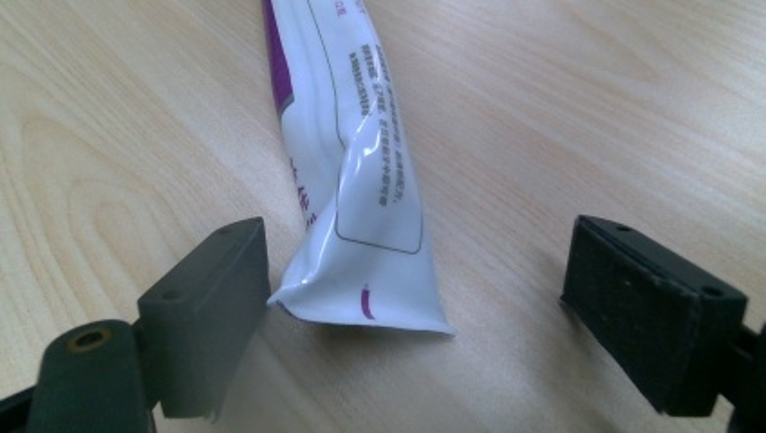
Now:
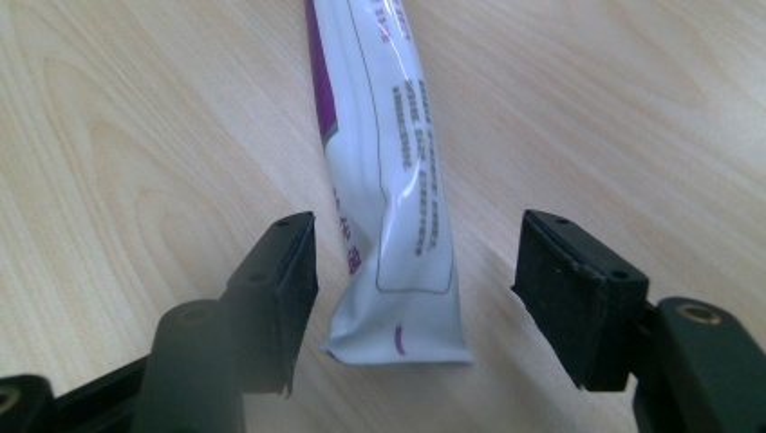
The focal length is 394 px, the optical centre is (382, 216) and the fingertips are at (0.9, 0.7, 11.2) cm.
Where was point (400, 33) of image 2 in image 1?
[355, 7]
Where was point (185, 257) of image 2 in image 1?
[120, 246]
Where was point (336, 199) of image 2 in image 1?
[293, 168]
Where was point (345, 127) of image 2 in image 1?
[301, 95]
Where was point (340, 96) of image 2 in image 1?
[296, 69]
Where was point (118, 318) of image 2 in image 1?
[30, 319]
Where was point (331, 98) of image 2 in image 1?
[286, 72]
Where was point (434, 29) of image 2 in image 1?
[390, 25]
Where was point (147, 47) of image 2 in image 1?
[95, 47]
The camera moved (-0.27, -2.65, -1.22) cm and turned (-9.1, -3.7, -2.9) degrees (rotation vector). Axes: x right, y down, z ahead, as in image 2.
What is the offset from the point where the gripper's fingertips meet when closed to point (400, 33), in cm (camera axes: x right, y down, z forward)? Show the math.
Same point in image 1: (355, 7)
Lens distortion: small
Corrected for the turn = (355, 7) rotated by (9.1, 3.7, 2.9) degrees = (392, -82)
Parallax in y = -82 - 33 = -115 px
Pixels from centre = -82 - 216 = -298 px
Depth = (focal length * move down - pixels from centre * move ahead) / parallax = (394 * (-2.65) - (-298) * (-1.22)) / (-115) = (-1044.1 - 363.56) / (-115) = -1407.66 / (-115) = 12.2 cm
Right of the camera = (x - centre x) * depth / focal length = (400 - 382) * 12.2 / 394 = 0.6 cm
Down from the camera = (y - centre y) * depth / focal length = (33 - 216) * 12.2 / 394 = -5.7 cm
Offset = (right, down, depth) - fingertips = (0.6, -5.7, 12.2) - (0.9, 0.7, 11.2) = (-0.3, -6.4, 1.0) cm
Between the fingers? no
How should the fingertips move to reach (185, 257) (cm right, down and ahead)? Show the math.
Same point in image 1: (120, 246)
Lens distortion: small
Corrected for the turn = (120, 246) rotated by (9.1, 3.7, 2.9) degrees = (155, 171)
Parallax in y = 171 - 257 = -86 px
Pixels from centre = 171 - 216 = -45 px
Depth = (focal length * move down - pixels from centre * move ahead) / parallax = (394 * (-2.65) - (-45) * (-1.22)) / (-86) = (-1044.1 - 54.9) / (-86) = -1099 / (-86) = 12.8 cm
Right of the camera = (x - centre x) * depth / focal length = (185 - 382) * 12.8 / 394 = -6.4 cm
Down from the camera = (y - centre y) * depth / focal length = (257 - 216) * 12.8 / 394 = 1.3 cm
Offset = (right, down, depth) - fingertips = (-6.4, 1.3, 12.8) - (0.9, 0.7, 11.2) = (-7.3, 0.6, 1.6) cm
Between the fingers? no
